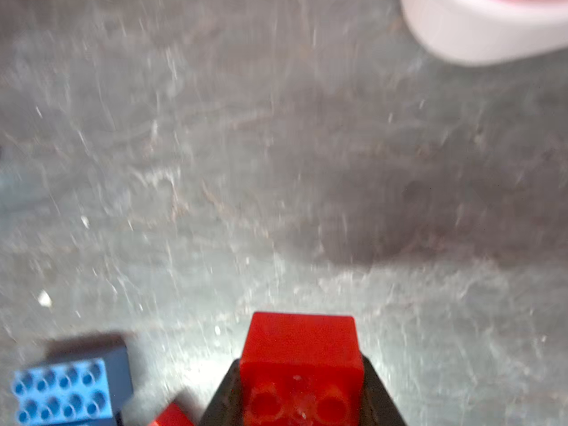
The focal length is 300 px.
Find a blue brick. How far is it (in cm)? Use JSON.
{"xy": [80, 389], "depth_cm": 18.2}
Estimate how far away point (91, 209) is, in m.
0.203
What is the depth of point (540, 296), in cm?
16.1
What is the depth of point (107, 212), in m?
0.202
